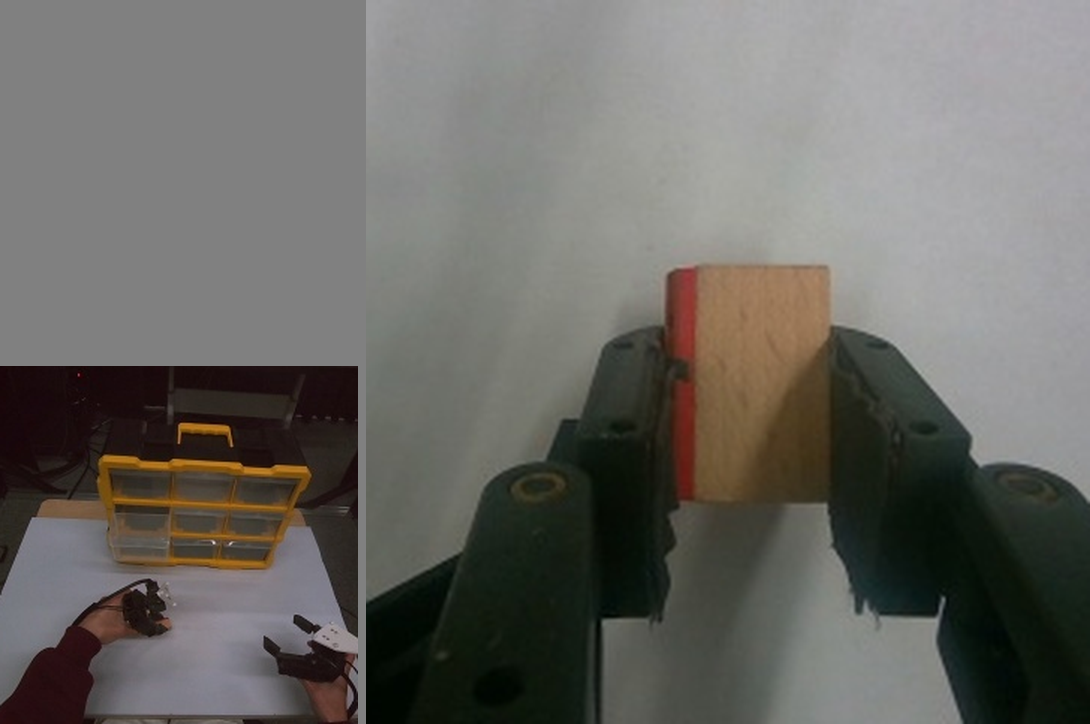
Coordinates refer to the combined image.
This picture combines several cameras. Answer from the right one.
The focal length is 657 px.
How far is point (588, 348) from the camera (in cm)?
12.7
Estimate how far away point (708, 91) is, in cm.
13.2
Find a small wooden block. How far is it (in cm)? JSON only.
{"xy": [753, 381], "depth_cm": 8.6}
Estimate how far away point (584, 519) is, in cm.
6.5
